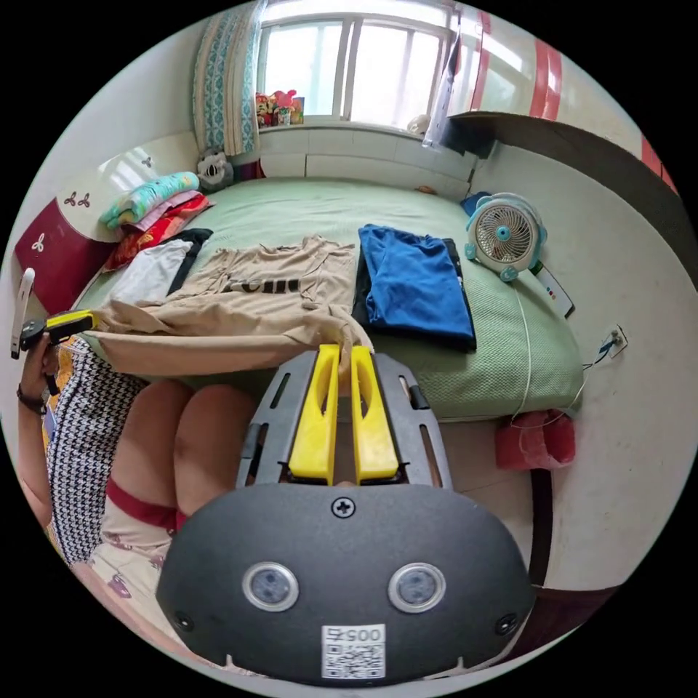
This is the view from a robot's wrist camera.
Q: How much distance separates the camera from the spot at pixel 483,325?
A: 0.460m
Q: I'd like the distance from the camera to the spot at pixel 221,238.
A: 0.592m
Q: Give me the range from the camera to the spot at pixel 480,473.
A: 0.673m
